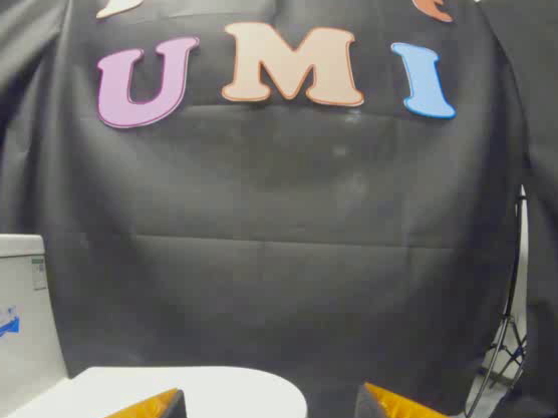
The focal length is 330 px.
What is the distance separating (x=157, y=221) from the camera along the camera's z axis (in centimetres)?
74.5

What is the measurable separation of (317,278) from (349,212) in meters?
0.19

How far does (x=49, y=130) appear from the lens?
2.532 feet

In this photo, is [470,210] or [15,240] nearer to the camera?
[15,240]

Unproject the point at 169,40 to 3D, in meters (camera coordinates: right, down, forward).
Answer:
(-0.308, -0.588, 0.813)

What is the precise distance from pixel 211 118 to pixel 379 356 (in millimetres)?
790

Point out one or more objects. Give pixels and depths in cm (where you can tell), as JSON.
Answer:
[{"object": "toilet", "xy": [74, 397]}, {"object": "tripod", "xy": [506, 337], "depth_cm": 79.2}]

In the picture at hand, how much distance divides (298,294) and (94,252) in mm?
525

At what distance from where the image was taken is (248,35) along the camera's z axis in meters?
0.81

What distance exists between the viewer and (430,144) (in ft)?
2.60

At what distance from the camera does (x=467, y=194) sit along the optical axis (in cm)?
75.7

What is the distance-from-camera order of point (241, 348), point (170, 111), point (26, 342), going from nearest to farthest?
point (26, 342) < point (241, 348) < point (170, 111)

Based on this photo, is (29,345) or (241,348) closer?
(29,345)

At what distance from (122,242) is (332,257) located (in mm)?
505

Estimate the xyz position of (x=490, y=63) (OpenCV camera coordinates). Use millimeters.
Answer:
(678, -597, 817)

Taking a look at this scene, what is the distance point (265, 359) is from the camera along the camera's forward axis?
0.69 meters

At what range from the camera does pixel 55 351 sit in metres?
0.44

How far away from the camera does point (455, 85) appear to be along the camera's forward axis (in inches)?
32.43
